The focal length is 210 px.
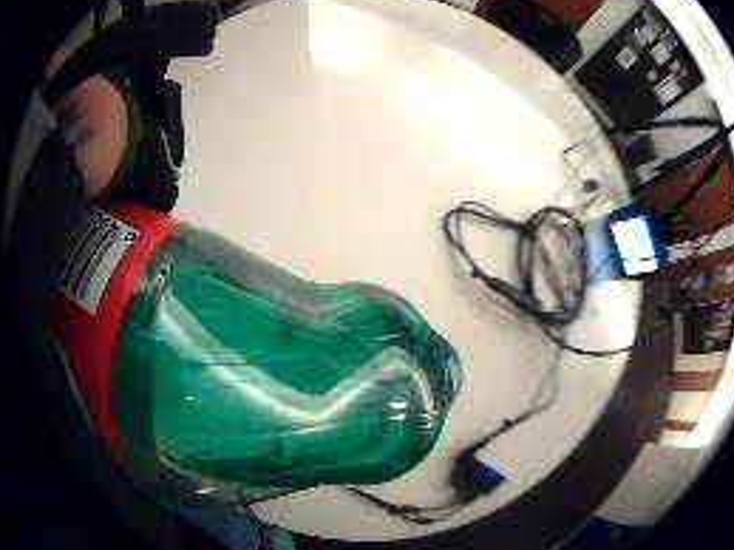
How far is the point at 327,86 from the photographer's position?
214 millimetres

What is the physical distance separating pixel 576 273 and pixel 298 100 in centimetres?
47.8

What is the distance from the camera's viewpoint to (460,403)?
21.2 centimetres

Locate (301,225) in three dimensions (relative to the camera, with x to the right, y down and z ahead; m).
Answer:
(-0.064, -0.047, 0.201)

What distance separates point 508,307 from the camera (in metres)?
0.23

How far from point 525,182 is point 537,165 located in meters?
0.06

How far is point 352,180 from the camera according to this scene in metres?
0.21

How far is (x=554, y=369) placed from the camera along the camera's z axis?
0.23 metres

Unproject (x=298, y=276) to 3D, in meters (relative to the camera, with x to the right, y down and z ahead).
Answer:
(-0.064, 0.002, 0.200)

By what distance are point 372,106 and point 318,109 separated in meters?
0.07

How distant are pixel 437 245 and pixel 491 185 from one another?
0.12 metres

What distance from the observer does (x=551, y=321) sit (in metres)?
0.22

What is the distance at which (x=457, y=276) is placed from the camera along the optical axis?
221 mm

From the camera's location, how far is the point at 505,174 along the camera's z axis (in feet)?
0.78

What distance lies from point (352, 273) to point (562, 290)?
11.99 inches

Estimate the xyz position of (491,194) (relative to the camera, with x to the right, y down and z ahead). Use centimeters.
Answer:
(15.9, -10.0, 23.2)

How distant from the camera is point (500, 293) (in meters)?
0.21

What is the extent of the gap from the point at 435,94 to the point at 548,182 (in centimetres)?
23.0
